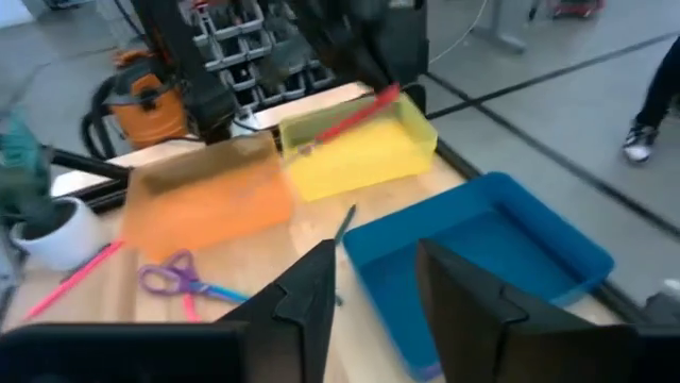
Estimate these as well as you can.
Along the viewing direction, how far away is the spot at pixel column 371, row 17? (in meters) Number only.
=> 0.30
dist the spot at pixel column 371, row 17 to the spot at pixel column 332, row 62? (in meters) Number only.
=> 0.05
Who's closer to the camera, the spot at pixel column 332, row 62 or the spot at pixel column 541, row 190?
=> spot at pixel column 332, row 62
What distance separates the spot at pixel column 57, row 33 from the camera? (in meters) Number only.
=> 4.48
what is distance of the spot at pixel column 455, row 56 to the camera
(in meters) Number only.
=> 2.84
